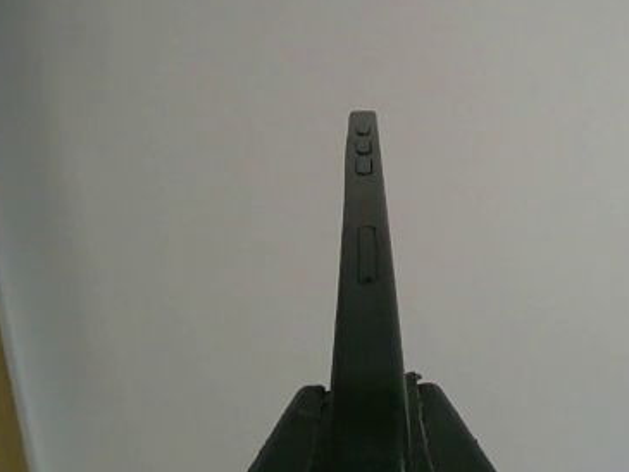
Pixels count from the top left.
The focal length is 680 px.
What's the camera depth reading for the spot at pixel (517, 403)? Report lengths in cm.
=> 51.2
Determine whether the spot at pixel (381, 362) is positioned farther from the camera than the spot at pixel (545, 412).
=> No
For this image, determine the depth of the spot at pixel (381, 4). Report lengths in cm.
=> 45.9
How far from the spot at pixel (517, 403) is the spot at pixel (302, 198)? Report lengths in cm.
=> 22.6
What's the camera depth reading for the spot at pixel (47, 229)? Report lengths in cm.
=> 52.7
